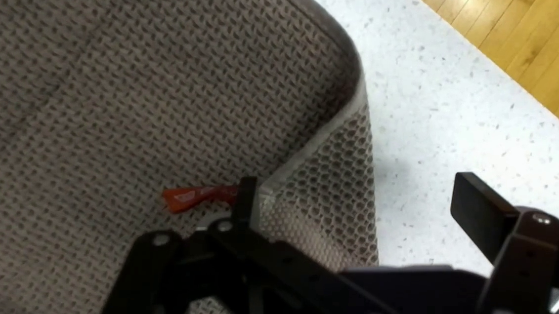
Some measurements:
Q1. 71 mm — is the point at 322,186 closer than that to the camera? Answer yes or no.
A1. no

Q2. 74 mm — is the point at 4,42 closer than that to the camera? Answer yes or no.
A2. no

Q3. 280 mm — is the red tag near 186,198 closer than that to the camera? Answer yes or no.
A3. yes

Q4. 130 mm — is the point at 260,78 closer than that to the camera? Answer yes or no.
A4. no

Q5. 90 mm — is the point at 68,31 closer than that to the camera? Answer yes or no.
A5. no

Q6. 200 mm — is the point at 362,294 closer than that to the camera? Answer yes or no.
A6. yes

